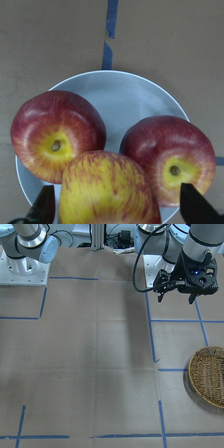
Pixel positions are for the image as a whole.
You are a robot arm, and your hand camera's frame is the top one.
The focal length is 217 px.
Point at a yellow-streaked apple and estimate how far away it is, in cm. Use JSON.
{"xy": [108, 191], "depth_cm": 11.4}
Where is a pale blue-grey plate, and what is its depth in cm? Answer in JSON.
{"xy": [128, 93], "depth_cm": 21.7}
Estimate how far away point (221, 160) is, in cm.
23.9
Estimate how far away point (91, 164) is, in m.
0.12
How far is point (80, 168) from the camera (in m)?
0.13
